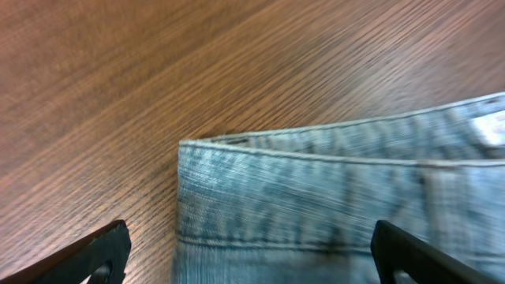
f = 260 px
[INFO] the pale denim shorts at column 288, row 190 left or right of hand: right
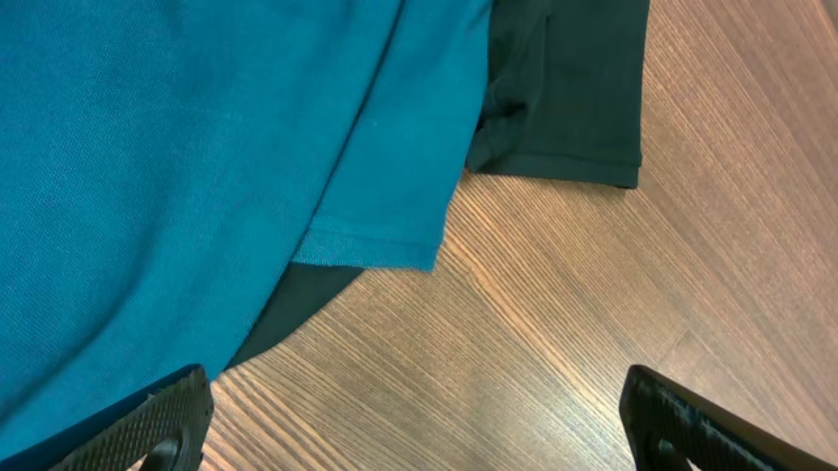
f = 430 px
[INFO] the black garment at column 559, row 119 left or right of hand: right
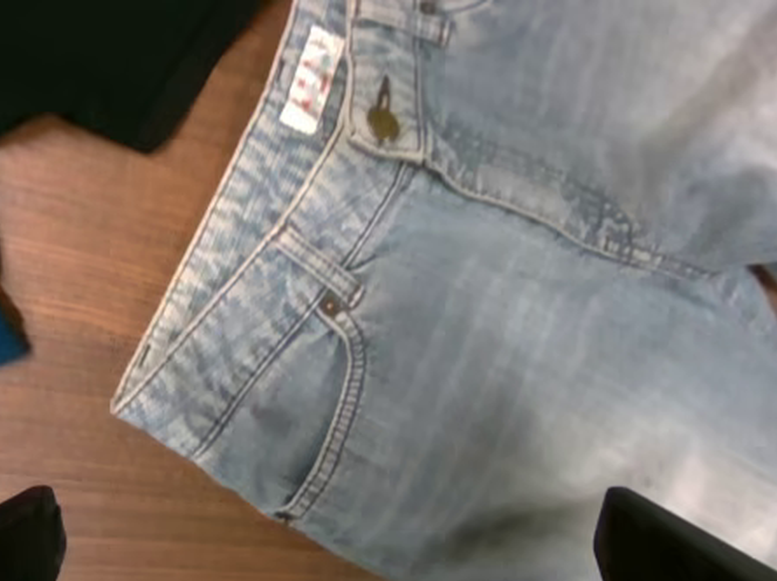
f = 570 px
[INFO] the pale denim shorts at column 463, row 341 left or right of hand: right
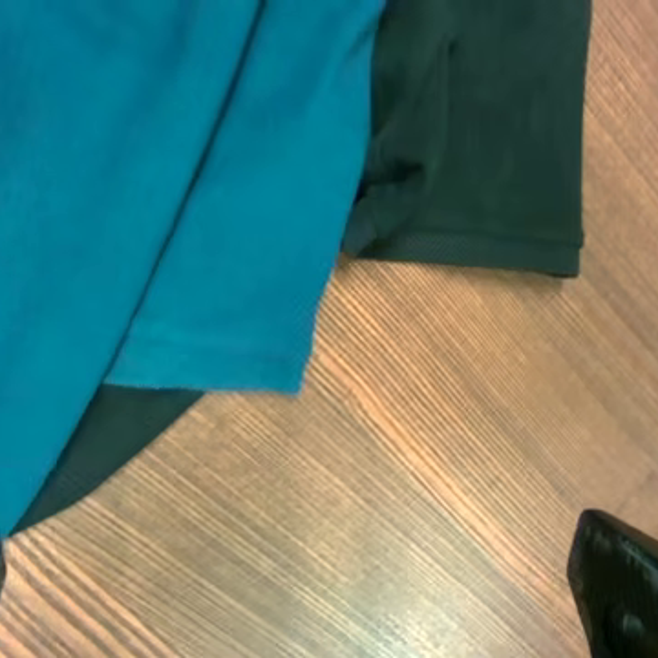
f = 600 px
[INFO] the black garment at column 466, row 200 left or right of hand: right
